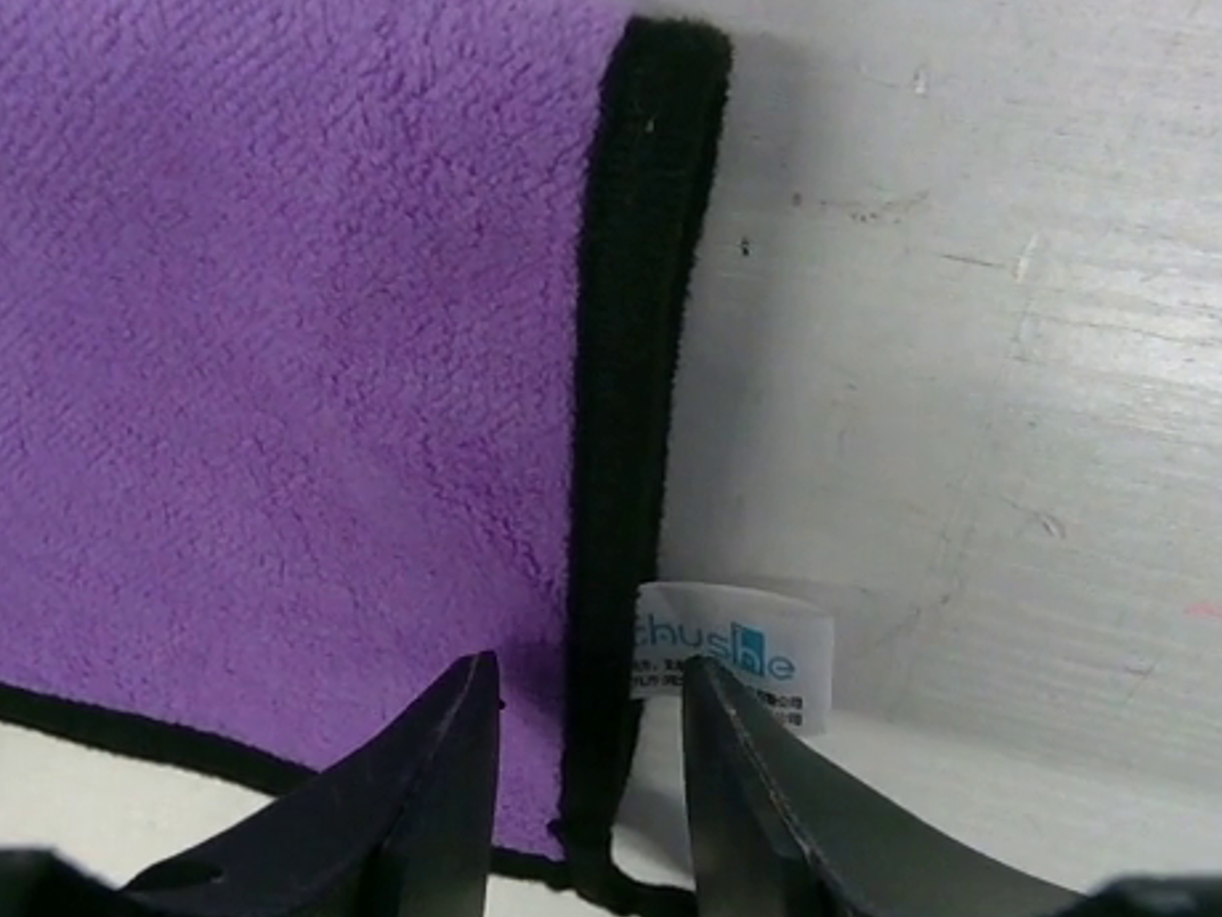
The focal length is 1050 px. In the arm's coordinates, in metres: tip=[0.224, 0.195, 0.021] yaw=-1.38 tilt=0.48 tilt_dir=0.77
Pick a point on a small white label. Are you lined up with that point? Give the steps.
Small white label: at (750, 641)
Going straight down, the gripper lands at: (590, 676)
Offset right in the image ~ 0.022 m
Offset up in the image ~ 0.005 m
Image right, in the arm's axes = (cos(yaw), sin(yaw)) = (cos(-1.38), sin(-1.38)) = (0.190, -0.982)
Image up, in the arm's axes = (-sin(yaw), cos(yaw)) = (0.982, 0.190)
Move = offset right * image right + offset up * image up = 0.022 * (0.190, -0.982) + 0.005 * (0.982, 0.190) = (0.009, -0.021) m
Goal = tip + move = (0.224, 0.195) + (0.009, -0.021) = (0.233, 0.174) m
Length of the move = sqrt(0.009**2 + (-0.021)**2) = 0.023 m
Lined up (within 0.02 m)? 0.023 >= 0.02, so no
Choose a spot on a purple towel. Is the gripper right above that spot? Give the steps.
Purple towel: at (126, 301)
Going straight down, the gripper lands at: (590, 676)
Offset right in the image ~ -0.065 m
Offset up in the image ~ 0.050 m
Image right, in the arm's axes = (cos(yaw), sin(yaw)) = (cos(-1.38), sin(-1.38)) = (0.190, -0.982)
Image up, in the arm's axes = (-sin(yaw), cos(yaw)) = (0.982, 0.190)
Move = offset right * image right + offset up * image up = -0.065 * (0.190, -0.982) + 0.050 * (0.982, 0.190) = (0.037, 0.073) m
Goal = tip + move = (0.224, 0.195) + (0.037, 0.073) = (0.261, 0.268) m
Length of the move = sqrt(0.037**2 + 0.073**2) = 0.082 m
Lined up (within 0.02 m)? 0.082 >= 0.02, so no
